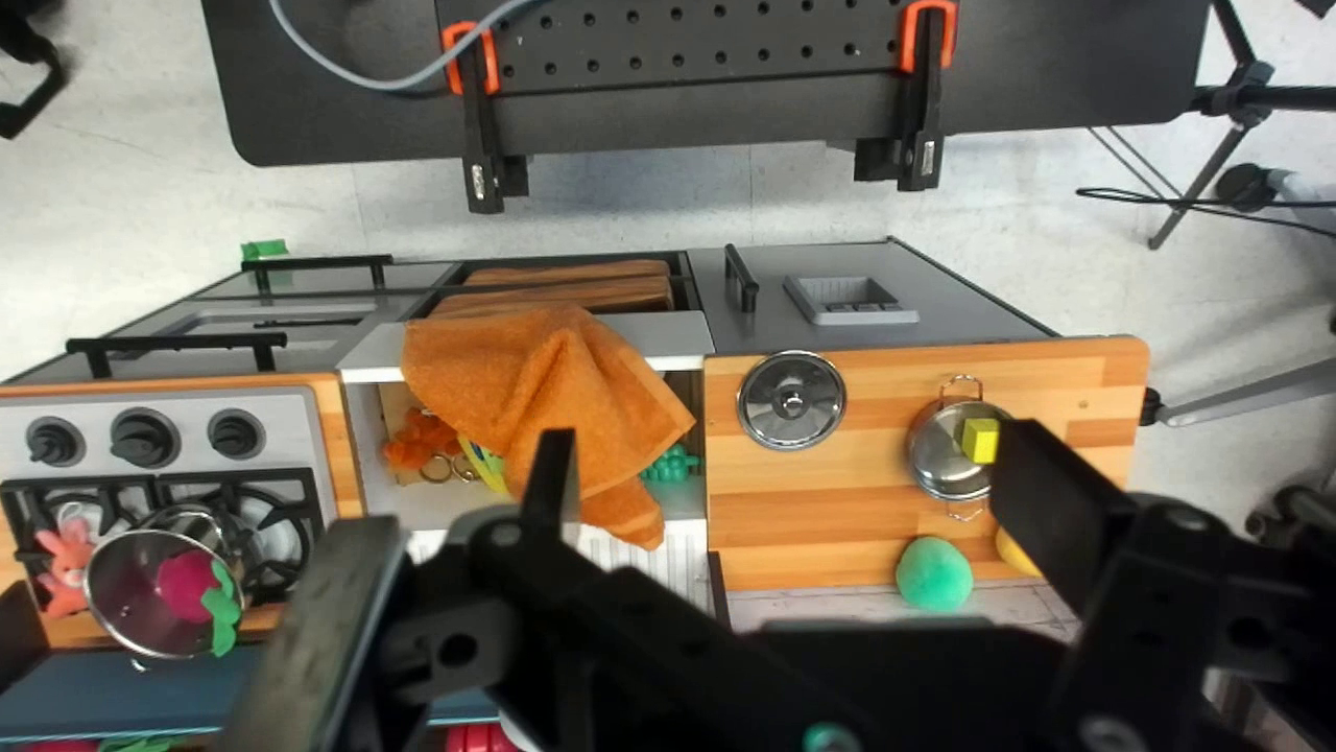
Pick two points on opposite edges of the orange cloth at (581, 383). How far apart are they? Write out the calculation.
True size ≈ 15.0 cm
Opposite edges: (505, 461), (624, 341)
Size in the image = √((624 − 505)² + (461 − 341)²) = 169 px
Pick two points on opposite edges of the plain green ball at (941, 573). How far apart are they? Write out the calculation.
True size ≈ 7.3 cm
Opposite edges: (896, 573), (971, 573)
Size in the image = 971 − 896 = 75 px
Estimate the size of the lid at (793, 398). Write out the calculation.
True size ≈ 10.0 cm
Opposite edges: (753, 438), (829, 363)
Size in the image = √((829 − 753)² + (438 − 363)²) = 107 px
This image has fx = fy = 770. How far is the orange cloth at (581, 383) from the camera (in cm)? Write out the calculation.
Distance from the camera = focal length × true size ÷ size in the image = 770 × 15.0 ÷ 169 = 68.3 cm
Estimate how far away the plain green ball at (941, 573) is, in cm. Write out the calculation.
Distance from the camera = focal length × true size ÷ size in the image = 770 × 7.3 ÷ 75 = 74.9 cm
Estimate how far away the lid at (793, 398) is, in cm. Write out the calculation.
Distance from the camera = focal length × true size ÷ size in the image = 770 × 10.0 ÷ 107 = 72.0 cm
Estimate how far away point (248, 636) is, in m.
0.720
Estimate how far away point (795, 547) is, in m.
0.790
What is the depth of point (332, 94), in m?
0.595
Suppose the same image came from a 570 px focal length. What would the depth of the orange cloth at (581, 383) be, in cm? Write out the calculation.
Distance from the camera = focal length × true size ÷ size in the image = 570 × 15.0 ÷ 169 = 50.6 cm
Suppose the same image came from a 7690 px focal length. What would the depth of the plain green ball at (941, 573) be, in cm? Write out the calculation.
Distance from the camera = focal length × true size ÷ size in the image = 7690 × 7.3 ÷ 75 = 748.5 cm
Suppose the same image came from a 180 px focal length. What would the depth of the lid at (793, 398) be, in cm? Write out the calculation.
Distance from the camera = focal length × true size ÷ size in the image = 180 × 10.0 ÷ 107 = 16.8 cm
